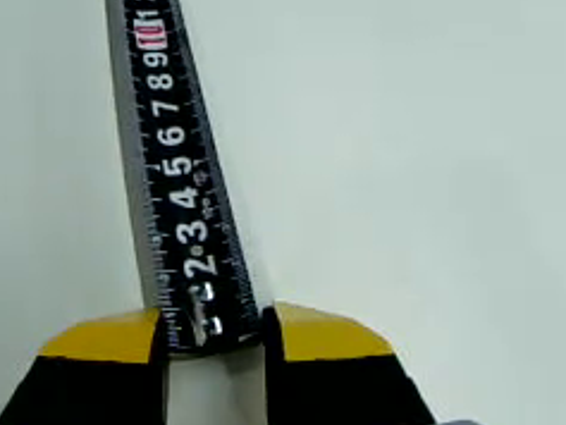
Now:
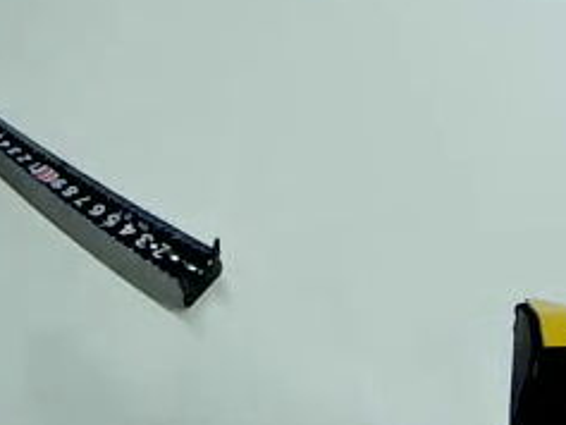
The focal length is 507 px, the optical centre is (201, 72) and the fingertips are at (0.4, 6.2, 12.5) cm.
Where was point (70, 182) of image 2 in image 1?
[168, 51]
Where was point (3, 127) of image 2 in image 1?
out of view
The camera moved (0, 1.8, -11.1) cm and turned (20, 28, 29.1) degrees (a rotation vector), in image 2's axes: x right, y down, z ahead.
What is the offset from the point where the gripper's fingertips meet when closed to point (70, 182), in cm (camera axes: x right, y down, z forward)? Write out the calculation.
Same point in image 1: (168, 51)
Lens distortion: small
Without the rotation = (168, 51) rotated by (-20, -28, -29.1) degrees = (-69, 339)
Parallax in y = 339 - 182 = 157 px
Pixels from centre = 339 - 72 = 267 px
Depth = (focal length * move down - pixels from centre * move ahead) / parallax = (507 * 1.8 - 267 * (-11.1)) / 157 = (912.6 - (-2963.7)) / 157 = 3876.3 / 157 = 24.7 cm
Right of the camera ~ -6.6 cm
Down from the camera ~ 5.5 cm
From the fingertips = (right, down, depth) - fingertips = (-6.6, 5.5, 24.7) - (0.4, 6.2, 12.5) = (-7.0, -0.7, 12.2) cm
Between the fingers? no
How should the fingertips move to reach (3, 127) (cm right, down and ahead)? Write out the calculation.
Same point in image 1: out of view, so can't triangulate
Depth by eye ~ 28.0 cm
Right of the camera ~ -11.6 cm
Down from the camera ~ 3.2 cm
From the fingertips = (right, down, depth) - fingertips = (-11.6, 3.2, 28.0) - (0.4, 6.2, 12.5) = (-12.0, -3.0, 15.5) cm
Between the fingers? no
